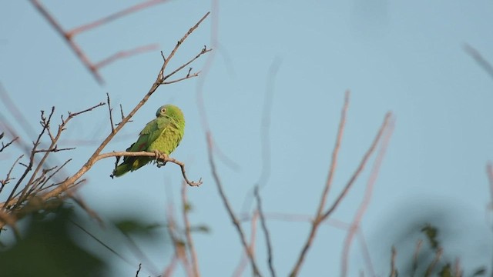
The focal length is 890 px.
Q: Is point 134,233 in front of the thin twig near 119,126, as seen from the camera?
A: yes
Q: What's the distance between point 134,233 and the thin twig near 119,126?
A: 1.06 m
Q: Need depth of point 156,238 from the camera.
A: 2.08 m
